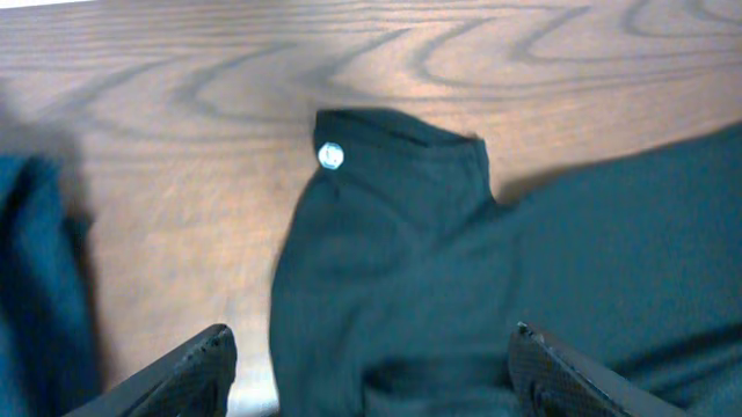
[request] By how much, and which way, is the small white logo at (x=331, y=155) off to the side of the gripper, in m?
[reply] 0.035 left
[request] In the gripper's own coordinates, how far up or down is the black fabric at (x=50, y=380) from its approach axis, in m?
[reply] 0.122 down
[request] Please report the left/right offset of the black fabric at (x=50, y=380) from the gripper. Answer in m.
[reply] 0.197 left
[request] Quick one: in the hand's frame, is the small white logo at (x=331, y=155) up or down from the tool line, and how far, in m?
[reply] 0.025 down
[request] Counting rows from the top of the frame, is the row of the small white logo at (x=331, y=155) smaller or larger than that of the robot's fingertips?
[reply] smaller
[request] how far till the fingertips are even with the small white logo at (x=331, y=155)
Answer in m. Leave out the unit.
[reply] 0.228
